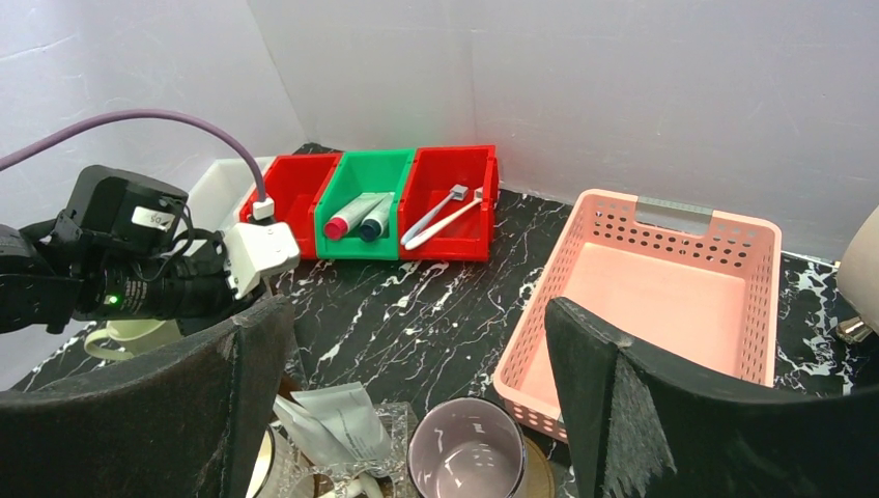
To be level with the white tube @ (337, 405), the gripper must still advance 3.8 cm.
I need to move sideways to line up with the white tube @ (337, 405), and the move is 6.3 cm left.
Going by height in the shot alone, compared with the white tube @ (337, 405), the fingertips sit higher.
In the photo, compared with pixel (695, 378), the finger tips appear higher.
